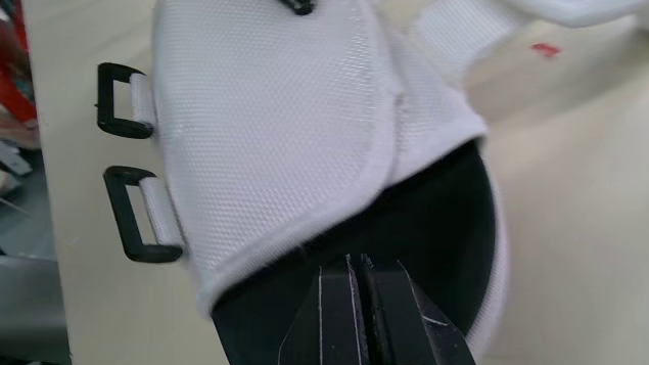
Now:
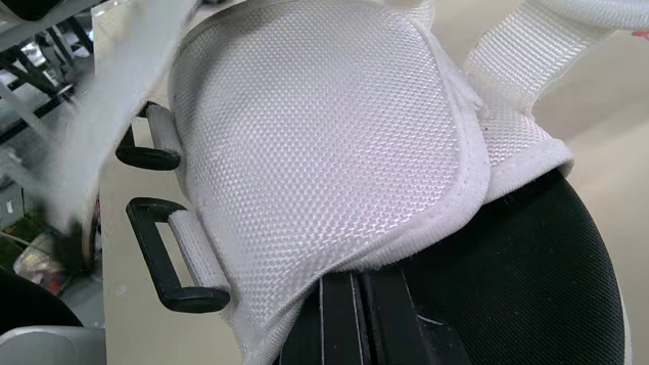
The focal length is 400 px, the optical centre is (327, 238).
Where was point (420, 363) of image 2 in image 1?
on the gripper
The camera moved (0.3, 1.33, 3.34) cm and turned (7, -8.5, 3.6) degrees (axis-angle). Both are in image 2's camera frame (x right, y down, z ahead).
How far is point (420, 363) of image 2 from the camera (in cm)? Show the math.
Match in image 1: it moves with the camera, so can't triangulate
Depth by eye ≈ 6.0 cm
